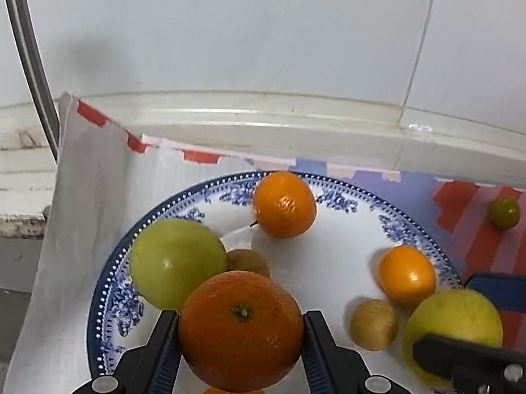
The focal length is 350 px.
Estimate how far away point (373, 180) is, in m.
0.256
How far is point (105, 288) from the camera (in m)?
0.183
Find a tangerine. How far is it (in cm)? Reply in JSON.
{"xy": [239, 322], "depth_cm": 9.7}
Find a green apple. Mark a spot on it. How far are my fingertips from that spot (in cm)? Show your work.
Where the fingertips would meet: at (239, 322), depth ≈ 13.1 cm
Green apple: at (173, 256), depth ≈ 16.0 cm
Ahead = object depth - fingertip depth = 16.0 - 13.1 = 2.9 cm
Right of the fingertips ≈ -3.0 cm
Down from the fingertips ≈ -2.3 cm
Distance = √(ahead² + right² + down²) = √(2.9² + (-3.0)² + (-2.3)²) = 4.8 cm
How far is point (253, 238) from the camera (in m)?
0.221
